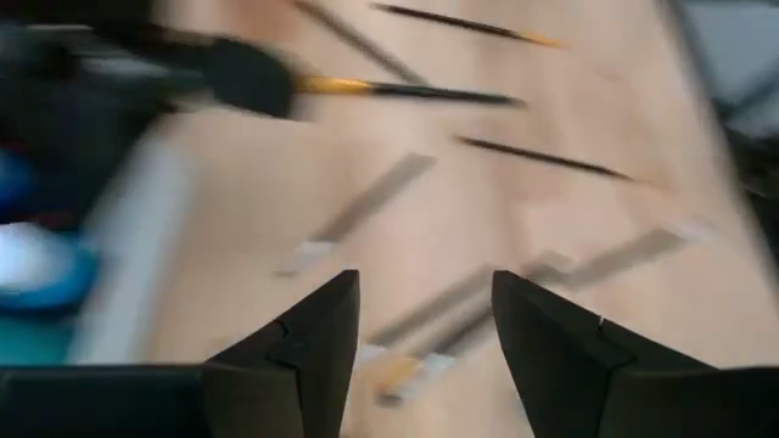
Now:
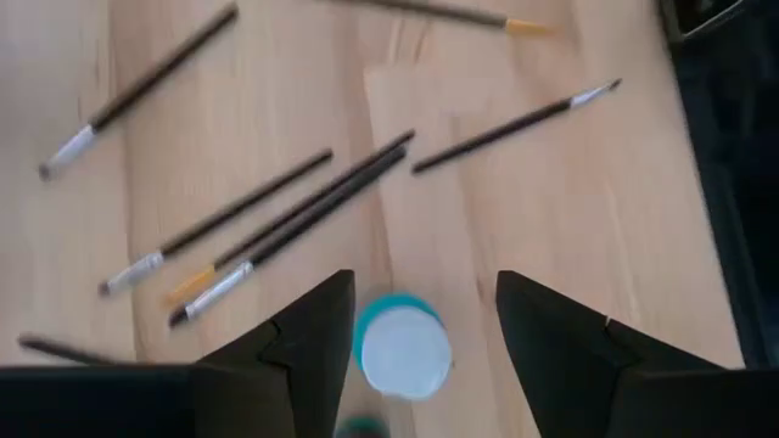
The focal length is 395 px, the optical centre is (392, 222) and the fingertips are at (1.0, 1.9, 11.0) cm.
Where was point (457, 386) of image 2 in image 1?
out of view
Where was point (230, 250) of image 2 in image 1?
[424, 345]
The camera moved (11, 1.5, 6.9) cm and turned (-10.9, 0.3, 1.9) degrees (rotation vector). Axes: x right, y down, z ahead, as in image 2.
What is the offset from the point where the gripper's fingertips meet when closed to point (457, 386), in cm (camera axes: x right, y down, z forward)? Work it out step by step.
Same point in image 1: out of view, so can't triangulate
Depth by eye ≈ 21.3 cm
Right of the camera = (x - centre x) · depth / focal length = (457 - 392) · 21.3 / 395 = 3.5 cm
Down from the camera = (y - centre y) · depth / focal length = (386 - 222) · 21.3 / 395 = 8.8 cm
Offset = (right, down, depth) - fingertips = (3.5, 8.8, 21.3) - (1.0, 1.9, 11.0) = (2.5, 6.9, 10.3) cm
Between the fingers? no
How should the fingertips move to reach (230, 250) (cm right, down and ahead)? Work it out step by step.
Same point in image 1: (424, 345)
Lens distortion: small
Without the rotation = (424, 345) rotated by (10.9, -0.3, -1.9) degrees = (423, 265)
Disparity in x = 423 - 230 = 193 px
Pixels from centre = 423 - 392 = 31 px
Depth = (focal length · move right - pixels from centre · move ahead) / disparity = (395 · 11 - 31 · 6.9) / 193 = (4345 - 213.9) / 193 = 4131.1 / 193 = 21.4 cm
Right of the camera = (x - centre x) · depth / focal length = (230 - 392) · 21.4 / 395 = -8.8 cm
Down from the camera = (y - centre y) · depth / focal length = (250 - 222) · 21.4 / 395 = 1.5 cm
Offset = (right, down, depth) - fingertips = (-8.8, 1.5, 21.4) - (1.0, 1.9, 11.0) = (-9.8, -0.4, 10.4) cm
Between the fingers? no
